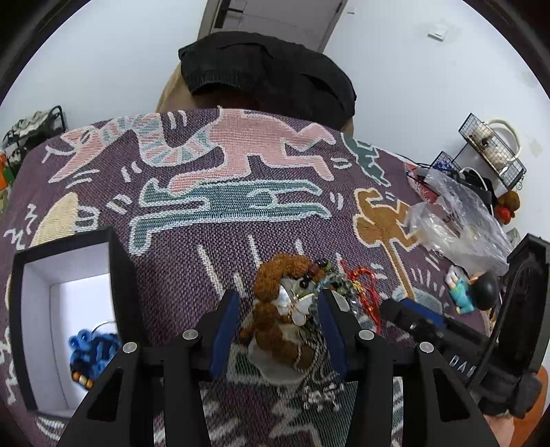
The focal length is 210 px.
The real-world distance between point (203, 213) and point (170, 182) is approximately 6 cm.
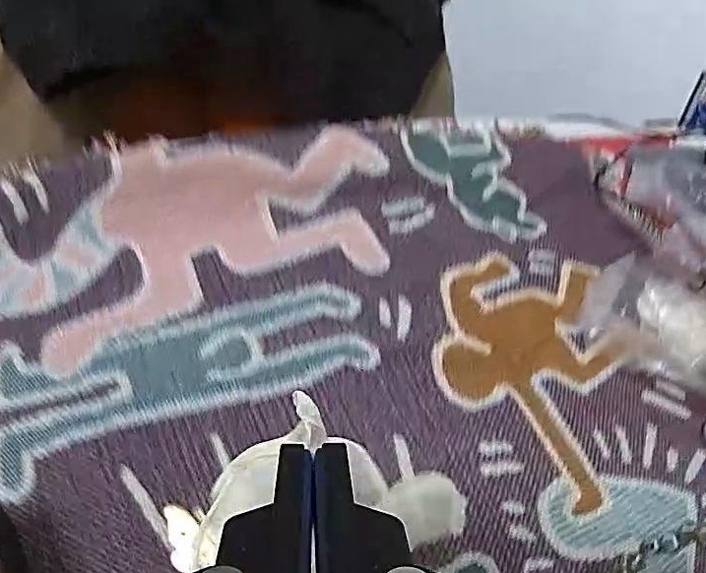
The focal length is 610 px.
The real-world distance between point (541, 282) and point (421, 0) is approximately 36 cm.
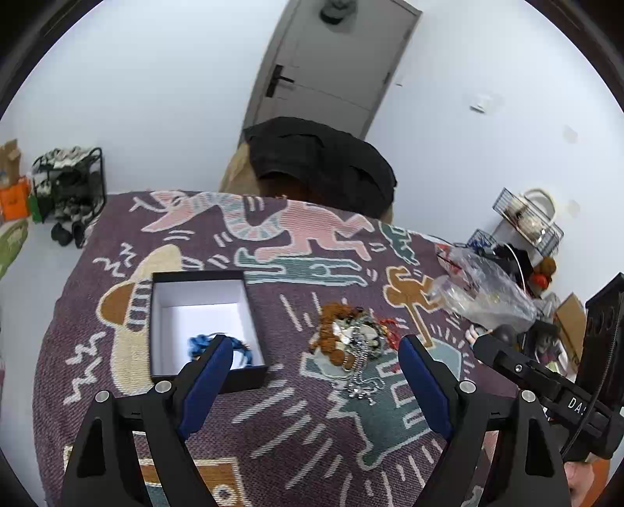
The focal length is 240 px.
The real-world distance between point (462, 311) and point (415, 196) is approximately 99 cm.
